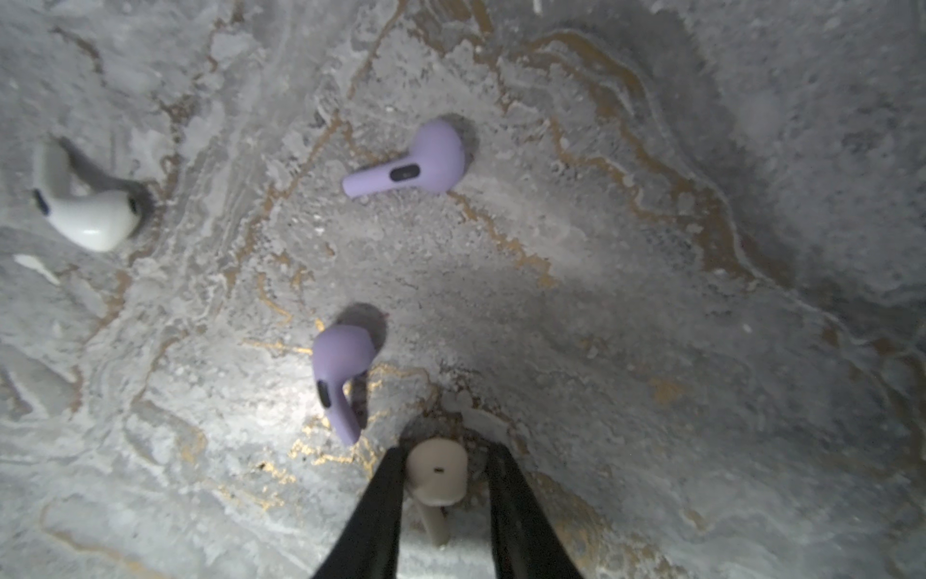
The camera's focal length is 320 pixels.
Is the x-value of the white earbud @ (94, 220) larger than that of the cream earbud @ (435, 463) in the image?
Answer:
No.
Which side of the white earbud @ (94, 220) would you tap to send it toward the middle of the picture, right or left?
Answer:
Left.
